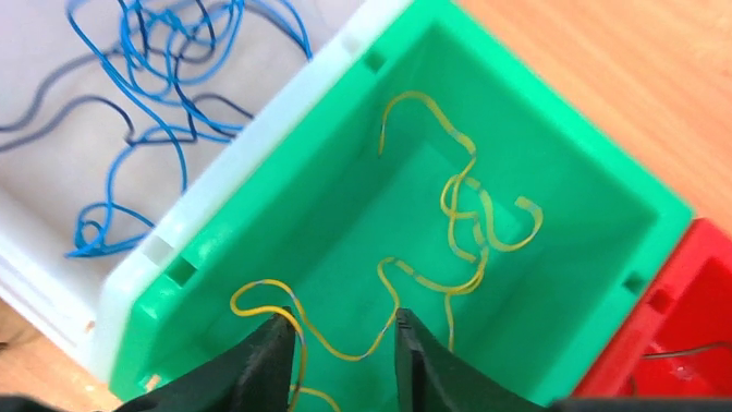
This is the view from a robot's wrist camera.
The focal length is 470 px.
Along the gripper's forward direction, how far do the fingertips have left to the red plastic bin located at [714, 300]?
0.018 metres
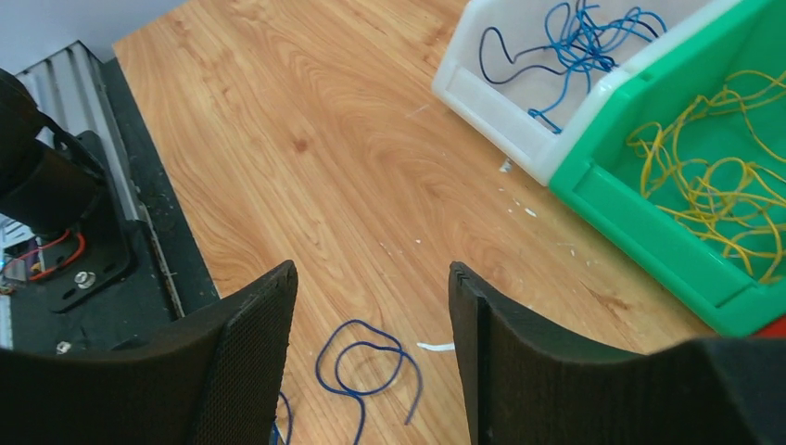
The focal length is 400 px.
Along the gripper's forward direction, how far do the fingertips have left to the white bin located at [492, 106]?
0.153 metres
